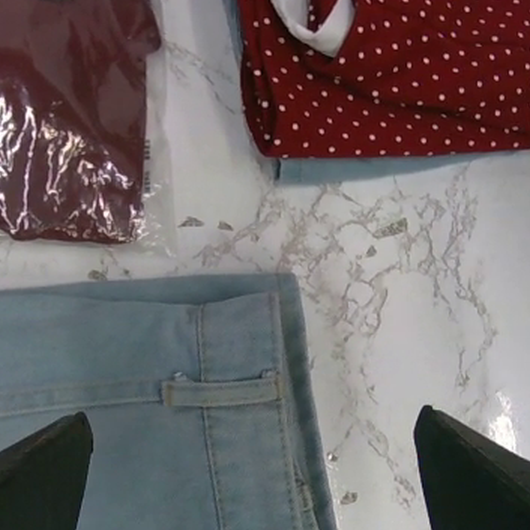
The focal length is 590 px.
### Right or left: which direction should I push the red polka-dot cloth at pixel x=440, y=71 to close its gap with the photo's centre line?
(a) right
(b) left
b

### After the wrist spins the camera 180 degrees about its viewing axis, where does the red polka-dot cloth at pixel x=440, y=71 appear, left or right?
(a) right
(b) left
b

